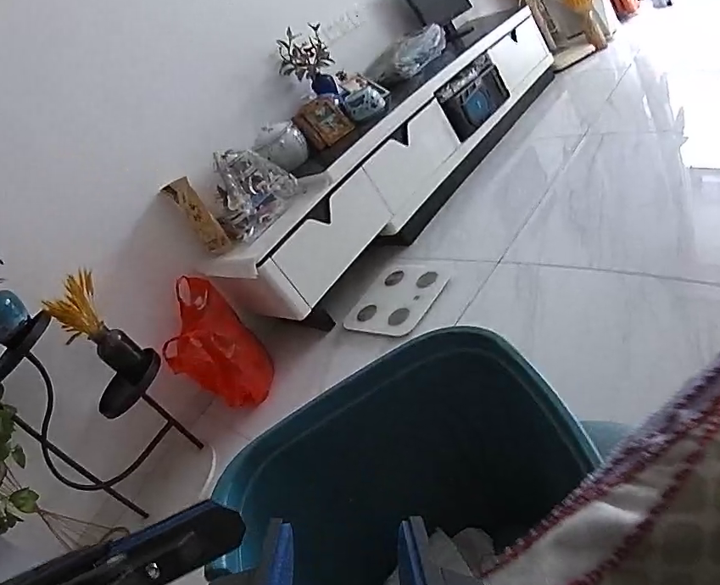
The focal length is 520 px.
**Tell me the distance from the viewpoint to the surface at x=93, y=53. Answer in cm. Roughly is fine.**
141 cm.

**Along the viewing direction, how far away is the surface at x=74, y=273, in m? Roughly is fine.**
1.41 m.

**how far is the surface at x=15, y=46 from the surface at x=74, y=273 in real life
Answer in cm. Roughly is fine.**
80 cm.

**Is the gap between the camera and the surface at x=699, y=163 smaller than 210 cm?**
Yes.

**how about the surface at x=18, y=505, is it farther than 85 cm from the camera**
Yes.

